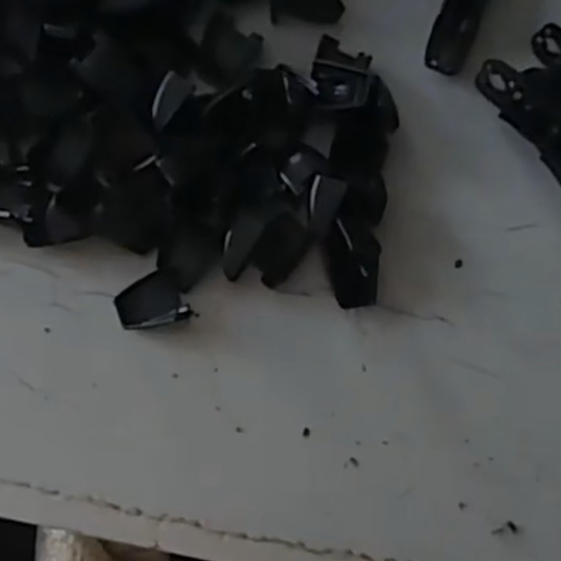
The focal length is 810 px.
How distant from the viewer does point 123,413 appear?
0.274 m

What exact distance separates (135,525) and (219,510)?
2.8 cm

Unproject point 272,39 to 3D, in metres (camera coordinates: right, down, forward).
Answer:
(-0.002, -0.085, 0.297)

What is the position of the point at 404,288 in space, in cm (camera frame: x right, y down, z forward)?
(4.4, 0.3, 28.5)

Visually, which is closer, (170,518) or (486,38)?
(170,518)

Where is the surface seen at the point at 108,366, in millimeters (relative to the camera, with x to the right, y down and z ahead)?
(-58, 30, 278)

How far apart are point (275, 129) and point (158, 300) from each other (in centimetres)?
7.3

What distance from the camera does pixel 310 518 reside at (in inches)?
10.66

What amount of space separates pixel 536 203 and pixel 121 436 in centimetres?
16.7

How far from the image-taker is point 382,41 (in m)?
0.299

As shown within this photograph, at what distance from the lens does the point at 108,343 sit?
0.916 ft

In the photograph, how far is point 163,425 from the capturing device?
274 mm

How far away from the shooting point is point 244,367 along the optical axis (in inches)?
10.95

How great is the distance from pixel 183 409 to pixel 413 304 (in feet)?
0.288

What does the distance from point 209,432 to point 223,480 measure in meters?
0.017

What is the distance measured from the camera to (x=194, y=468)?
0.893ft

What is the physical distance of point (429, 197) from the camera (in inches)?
11.42

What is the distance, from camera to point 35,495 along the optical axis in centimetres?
27.0

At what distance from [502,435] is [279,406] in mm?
79
